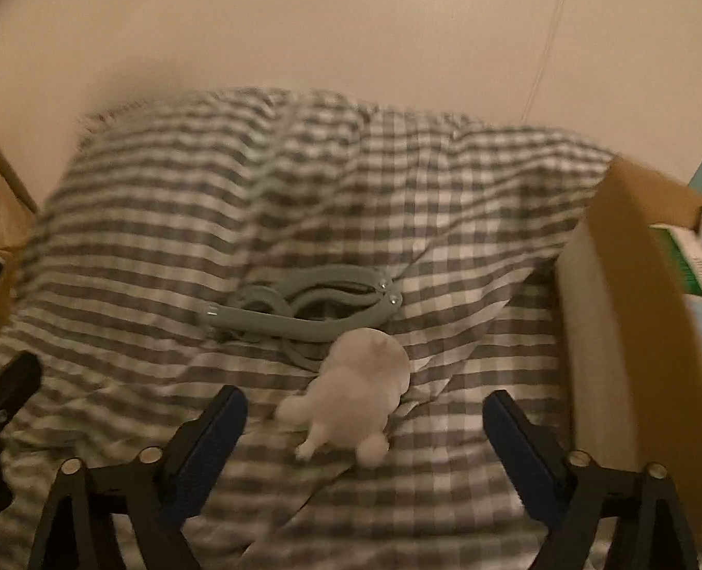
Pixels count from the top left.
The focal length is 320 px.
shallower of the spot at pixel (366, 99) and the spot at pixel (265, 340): The spot at pixel (265, 340)
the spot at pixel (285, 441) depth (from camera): 148mm
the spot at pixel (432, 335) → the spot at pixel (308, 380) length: 75mm
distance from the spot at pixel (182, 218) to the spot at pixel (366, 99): 202mm
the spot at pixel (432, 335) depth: 178mm
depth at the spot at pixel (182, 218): 197mm
